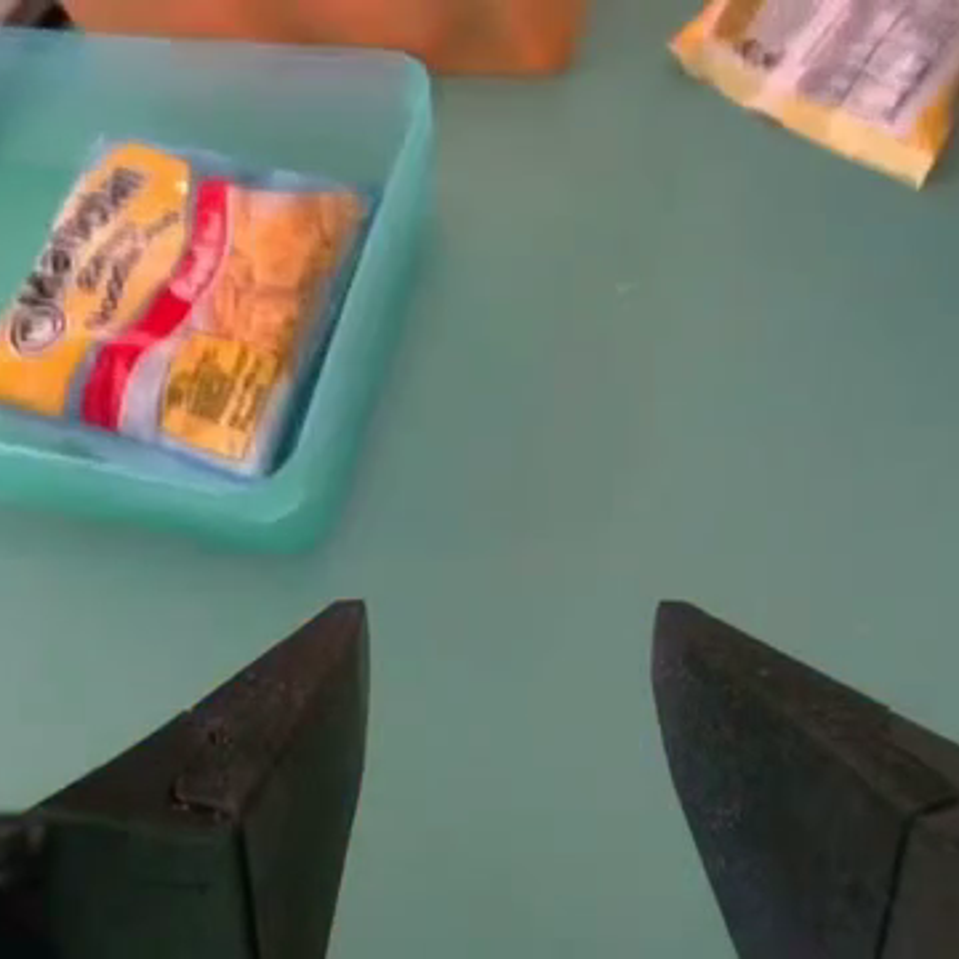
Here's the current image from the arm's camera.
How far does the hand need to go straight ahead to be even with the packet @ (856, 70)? Close to 29.9 cm.
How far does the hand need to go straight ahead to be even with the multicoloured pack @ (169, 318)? Close to 20.9 cm.
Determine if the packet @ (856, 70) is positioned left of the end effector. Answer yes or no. no
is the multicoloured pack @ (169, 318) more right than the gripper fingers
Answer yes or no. no
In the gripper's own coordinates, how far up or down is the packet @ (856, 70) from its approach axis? Move 9.7 cm up.
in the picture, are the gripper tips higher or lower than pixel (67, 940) The gripper tips are higher in the picture.
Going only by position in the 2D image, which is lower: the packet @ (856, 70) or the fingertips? The fingertips are lower in the 2D image.
